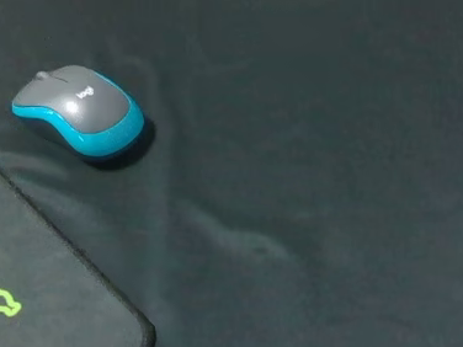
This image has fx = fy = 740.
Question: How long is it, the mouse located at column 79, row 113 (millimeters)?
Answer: Approx. 82 millimeters

